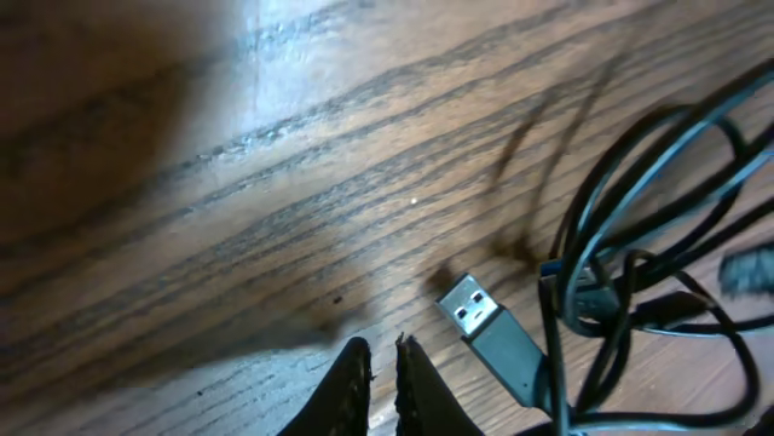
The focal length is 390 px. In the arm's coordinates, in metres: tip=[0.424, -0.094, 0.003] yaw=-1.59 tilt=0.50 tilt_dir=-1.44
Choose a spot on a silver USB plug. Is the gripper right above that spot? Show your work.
Silver USB plug: pixel (469, 307)
Spot straight below the gripper: (364, 331)
Gap right in the picture ≈ 0.029 m
Gap up in the picture ≈ 0.004 m
Picture right, in the arm's axes = (cos(yaw), sin(yaw)) = (cos(-1.59), sin(-1.59)) = (-0.019, -1.000)
Picture up, in the arm's axes = (-sin(yaw), cos(yaw)) = (1.000, -0.019)
Move = gap right * picture right + gap up * picture up = 0.029 * (-0.019, -1.000) + 0.004 * (1.000, -0.019) = (0.003, -0.029) m
Target = tip + move = (0.424, -0.094) + (0.003, -0.029) = (0.427, -0.123) m
Distance to move = sqrt(0.003^2 + (-0.029)^2) = 0.029 m
Lined up (within 0.02 m)? 0.029 >= 0.02, so no
